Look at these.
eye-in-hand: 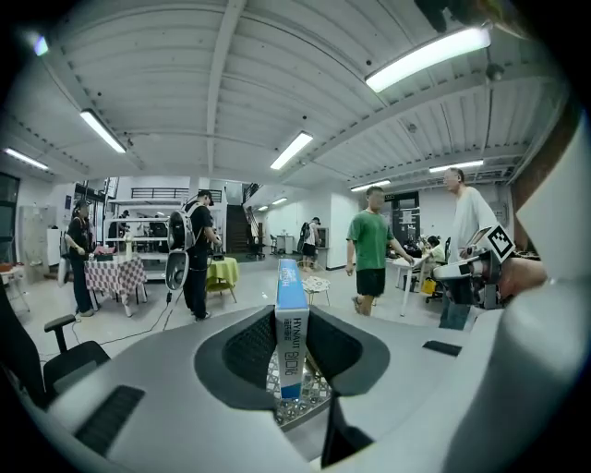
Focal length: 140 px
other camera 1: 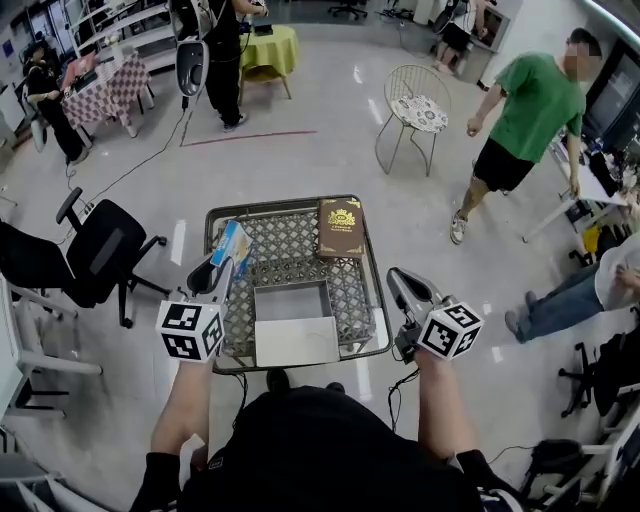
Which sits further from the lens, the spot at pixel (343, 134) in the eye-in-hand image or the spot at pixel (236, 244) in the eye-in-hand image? spot at pixel (236, 244) in the eye-in-hand image
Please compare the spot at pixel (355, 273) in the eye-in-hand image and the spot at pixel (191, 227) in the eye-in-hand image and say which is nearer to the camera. spot at pixel (191, 227) in the eye-in-hand image
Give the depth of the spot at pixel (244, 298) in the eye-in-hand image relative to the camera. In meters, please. 2.16
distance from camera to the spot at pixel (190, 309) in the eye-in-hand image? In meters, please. 1.48
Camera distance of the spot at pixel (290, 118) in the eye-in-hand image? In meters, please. 1.65
